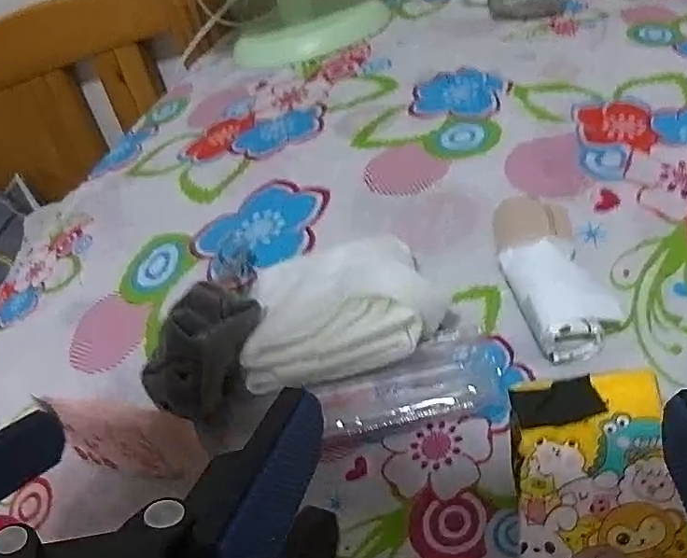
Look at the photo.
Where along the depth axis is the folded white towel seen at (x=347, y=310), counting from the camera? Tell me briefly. Depth: 208 mm.
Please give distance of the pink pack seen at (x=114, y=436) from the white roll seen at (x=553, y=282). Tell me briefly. ~186 mm
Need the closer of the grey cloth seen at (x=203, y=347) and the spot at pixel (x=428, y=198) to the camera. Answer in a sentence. The grey cloth seen at (x=203, y=347) is closer to the camera.
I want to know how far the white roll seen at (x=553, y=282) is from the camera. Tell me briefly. Looks like 217 mm.
